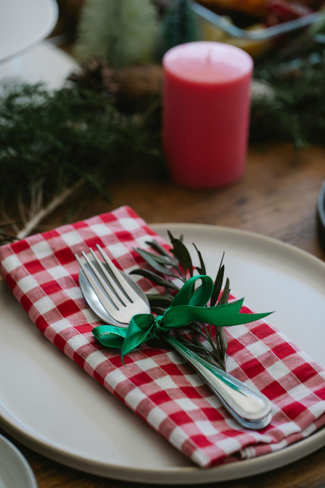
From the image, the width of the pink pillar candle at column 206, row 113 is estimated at 0.08 m.
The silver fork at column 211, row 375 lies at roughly 0.44 m from the camera.
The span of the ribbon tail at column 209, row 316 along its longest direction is 0.07 m.
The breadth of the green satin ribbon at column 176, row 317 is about 0.02 m.
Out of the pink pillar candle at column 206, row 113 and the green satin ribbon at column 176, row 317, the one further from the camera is the pink pillar candle.
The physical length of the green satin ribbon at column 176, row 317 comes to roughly 0.11 m.
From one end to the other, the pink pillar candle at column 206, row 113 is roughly 0.13 m.
